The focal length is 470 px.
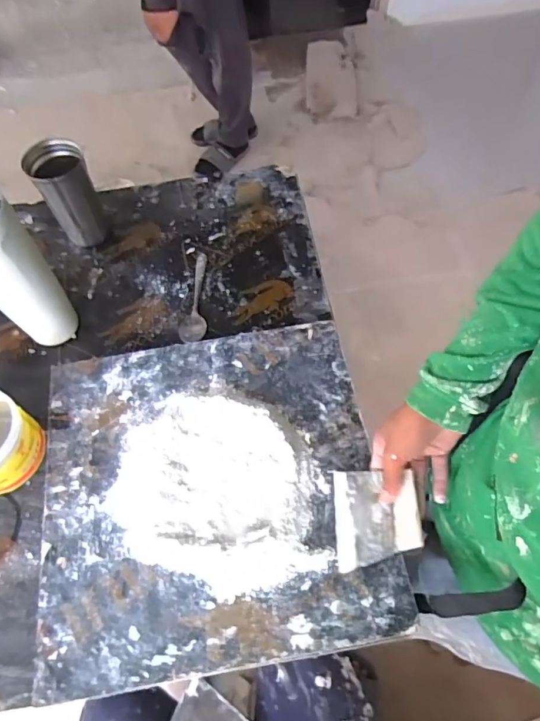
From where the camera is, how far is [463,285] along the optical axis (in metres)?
1.710

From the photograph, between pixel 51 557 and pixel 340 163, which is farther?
pixel 340 163

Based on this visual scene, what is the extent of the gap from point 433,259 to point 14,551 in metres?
1.612

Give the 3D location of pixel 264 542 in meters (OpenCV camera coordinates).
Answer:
(-0.006, 0.201, 0.505)

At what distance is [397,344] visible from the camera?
5.296 ft

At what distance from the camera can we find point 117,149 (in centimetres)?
199.7

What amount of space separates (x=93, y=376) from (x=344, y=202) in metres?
1.445

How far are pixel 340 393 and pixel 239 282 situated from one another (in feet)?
0.821

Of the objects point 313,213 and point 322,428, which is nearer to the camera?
point 322,428

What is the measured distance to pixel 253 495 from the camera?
0.547 m

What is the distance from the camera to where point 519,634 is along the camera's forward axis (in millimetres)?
449

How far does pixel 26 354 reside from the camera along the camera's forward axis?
706 mm

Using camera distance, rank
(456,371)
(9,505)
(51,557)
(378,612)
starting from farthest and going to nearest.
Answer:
(9,505), (51,557), (378,612), (456,371)

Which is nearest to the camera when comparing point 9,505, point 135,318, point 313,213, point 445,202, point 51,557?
point 51,557

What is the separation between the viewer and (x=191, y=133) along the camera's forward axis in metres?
2.162

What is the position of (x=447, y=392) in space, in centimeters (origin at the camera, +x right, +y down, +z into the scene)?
(16.7, 3.1, 44.2)

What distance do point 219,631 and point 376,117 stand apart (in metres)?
2.150

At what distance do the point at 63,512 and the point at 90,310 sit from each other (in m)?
0.318

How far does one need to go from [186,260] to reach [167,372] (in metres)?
0.216

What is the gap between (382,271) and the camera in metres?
1.717

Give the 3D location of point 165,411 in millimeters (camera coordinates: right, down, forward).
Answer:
(-139, 69, 621)

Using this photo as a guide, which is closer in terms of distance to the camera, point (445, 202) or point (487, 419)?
point (487, 419)

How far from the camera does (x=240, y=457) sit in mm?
571
